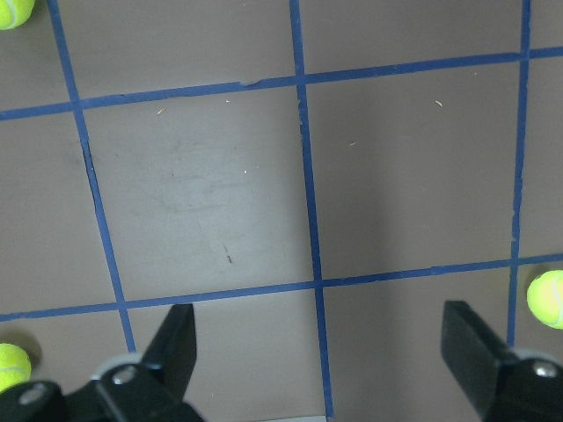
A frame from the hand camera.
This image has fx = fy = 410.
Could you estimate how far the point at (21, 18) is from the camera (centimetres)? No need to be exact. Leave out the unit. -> 39
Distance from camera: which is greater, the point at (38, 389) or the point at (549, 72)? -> point at (549, 72)
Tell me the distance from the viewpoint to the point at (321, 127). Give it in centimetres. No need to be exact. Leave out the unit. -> 46
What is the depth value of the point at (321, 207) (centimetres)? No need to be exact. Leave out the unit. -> 48
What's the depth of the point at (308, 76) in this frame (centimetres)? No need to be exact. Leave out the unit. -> 44
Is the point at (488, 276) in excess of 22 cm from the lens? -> Yep.
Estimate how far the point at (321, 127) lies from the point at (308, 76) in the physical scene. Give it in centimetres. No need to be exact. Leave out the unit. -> 6
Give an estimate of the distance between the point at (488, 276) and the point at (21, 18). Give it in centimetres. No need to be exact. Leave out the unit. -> 58
